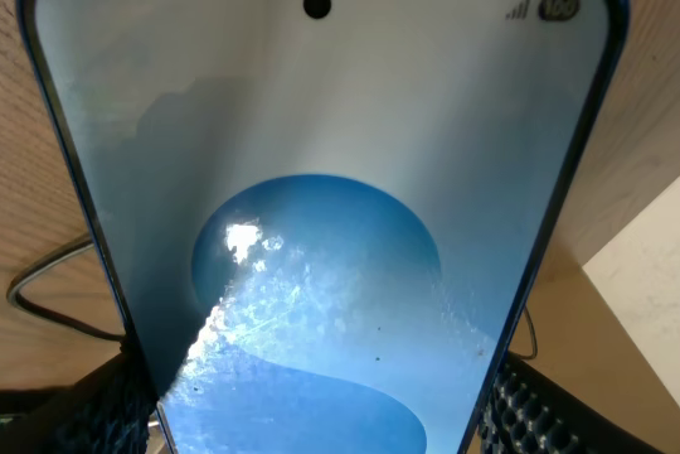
The Euclidean distance from the gripper fingertips to the phone is 56 mm.
